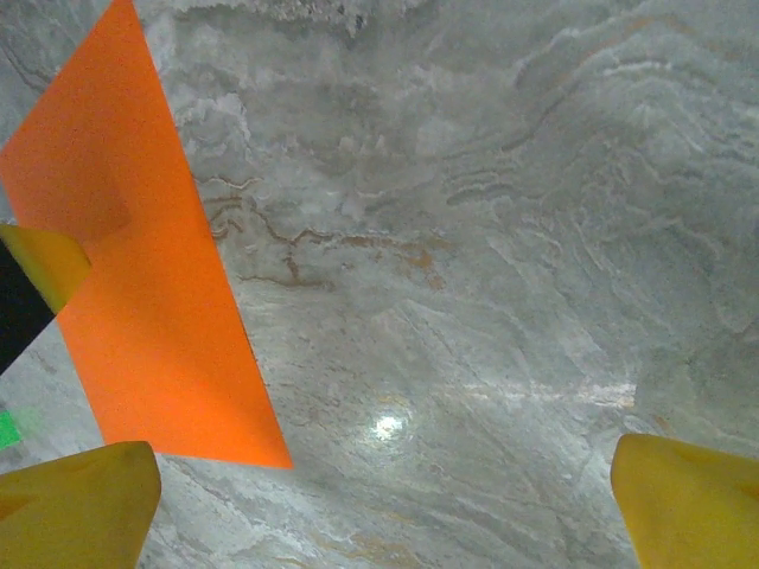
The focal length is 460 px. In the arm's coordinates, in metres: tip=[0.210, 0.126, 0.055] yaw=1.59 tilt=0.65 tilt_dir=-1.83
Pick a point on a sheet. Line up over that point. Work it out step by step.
Sheet: at (131, 272)
Where the gripper would land: (479, 377)
Gap right in the picture ≈ -0.182 m
Gap up in the picture ≈ 0.007 m
Picture right, in the arm's axes = (cos(yaw), sin(yaw)) = (cos(1.59), sin(1.59)) = (-0.019, 1.000)
Picture up, in the arm's axes = (-sin(yaw), cos(yaw)) = (-1.000, -0.019)
Move = gap right × picture right + gap up × picture up = -0.182 × (-0.019, 1.000) + 0.007 × (-1.000, -0.019) = (-0.004, -0.182) m
Goal = tip + move = (0.210, 0.126) + (-0.004, -0.182) = (0.206, -0.056) m
Distance to move = √((-0.004)² + (-0.182)²) = 0.182 m
Lined up already (within 0.02 m)? 0.182 ≥ 0.02, so no
